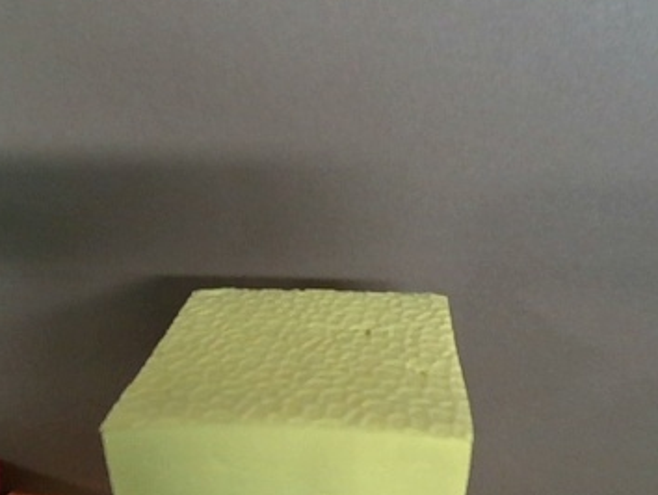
Question: what is distance between the yellow block seen at column 294, row 428 and point column 361, row 211
Answer: approximately 9.8 centimeters

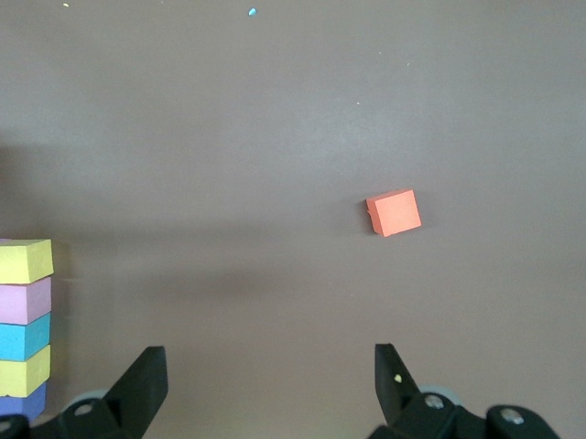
Question: what is distance between the loose orange cube seen at column 395, row 212 and point column 89, row 186
Answer: approximately 50.1 centimeters

